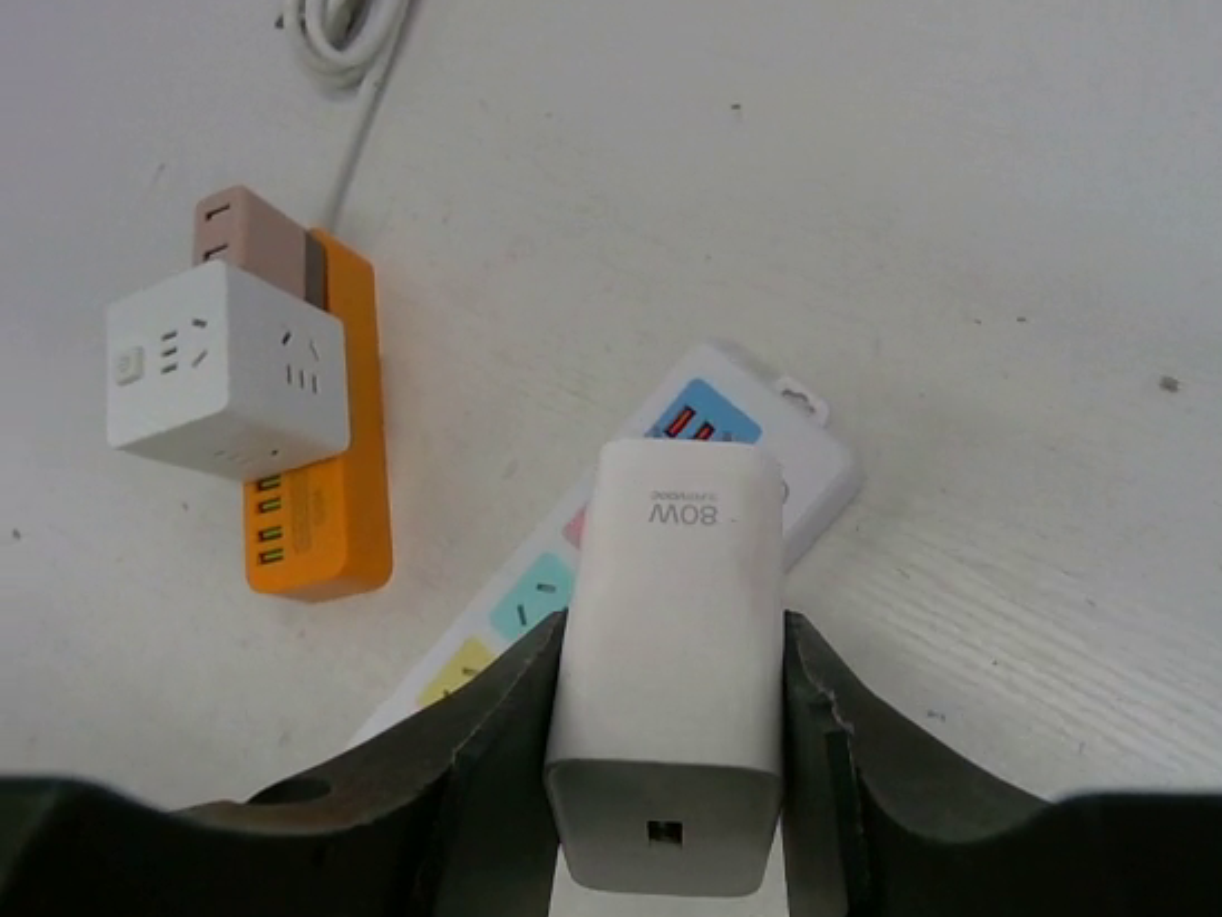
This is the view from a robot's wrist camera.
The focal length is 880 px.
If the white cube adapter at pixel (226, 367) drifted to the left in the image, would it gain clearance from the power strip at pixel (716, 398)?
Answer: yes
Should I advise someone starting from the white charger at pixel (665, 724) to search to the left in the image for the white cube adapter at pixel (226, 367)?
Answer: yes
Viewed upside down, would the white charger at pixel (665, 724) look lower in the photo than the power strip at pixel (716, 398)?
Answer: no
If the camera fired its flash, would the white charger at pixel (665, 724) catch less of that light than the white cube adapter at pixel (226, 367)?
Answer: no
